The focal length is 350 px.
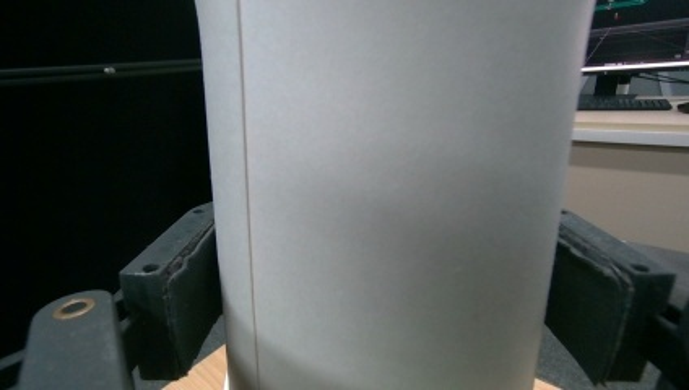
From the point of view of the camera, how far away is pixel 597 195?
1.225 meters

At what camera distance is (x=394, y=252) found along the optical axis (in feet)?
0.186

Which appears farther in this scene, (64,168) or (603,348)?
(64,168)

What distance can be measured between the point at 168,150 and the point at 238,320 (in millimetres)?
1270

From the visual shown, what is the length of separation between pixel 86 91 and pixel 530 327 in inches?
48.10

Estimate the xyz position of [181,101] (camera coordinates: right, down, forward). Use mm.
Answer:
(-543, -311, 1176)

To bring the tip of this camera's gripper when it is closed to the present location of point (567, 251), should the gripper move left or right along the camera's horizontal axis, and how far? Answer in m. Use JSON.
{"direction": "right", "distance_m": 0.039}

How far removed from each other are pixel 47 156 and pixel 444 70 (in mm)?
1222

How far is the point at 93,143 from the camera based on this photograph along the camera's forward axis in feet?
3.356

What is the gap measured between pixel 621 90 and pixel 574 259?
195.8cm

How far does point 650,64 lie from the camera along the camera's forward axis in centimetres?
132.9

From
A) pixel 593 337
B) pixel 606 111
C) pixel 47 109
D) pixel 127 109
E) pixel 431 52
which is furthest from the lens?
pixel 606 111

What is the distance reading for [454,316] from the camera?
60 millimetres

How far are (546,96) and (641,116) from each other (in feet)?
5.039

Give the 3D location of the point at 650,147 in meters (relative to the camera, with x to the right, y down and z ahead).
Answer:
(0.950, -0.147, 1.084)

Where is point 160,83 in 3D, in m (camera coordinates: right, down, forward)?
(-0.581, -0.351, 1.110)

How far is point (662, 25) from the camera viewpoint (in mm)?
1286

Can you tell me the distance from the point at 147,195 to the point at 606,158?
5.064 feet

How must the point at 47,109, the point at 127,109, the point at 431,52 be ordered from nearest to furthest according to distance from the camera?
the point at 431,52
the point at 47,109
the point at 127,109

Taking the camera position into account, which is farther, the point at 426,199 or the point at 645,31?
the point at 645,31

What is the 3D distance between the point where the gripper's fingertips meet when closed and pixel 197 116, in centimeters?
126.7

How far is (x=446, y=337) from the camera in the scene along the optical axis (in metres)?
0.061

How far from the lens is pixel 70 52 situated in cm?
93.3

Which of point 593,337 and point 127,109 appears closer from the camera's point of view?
point 593,337

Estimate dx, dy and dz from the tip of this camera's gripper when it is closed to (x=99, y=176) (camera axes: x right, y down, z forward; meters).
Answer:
(-0.745, -0.062, 0.947)

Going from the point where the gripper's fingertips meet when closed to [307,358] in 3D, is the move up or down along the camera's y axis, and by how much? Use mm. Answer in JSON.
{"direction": "down", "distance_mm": 23}

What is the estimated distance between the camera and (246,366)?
0.070 m
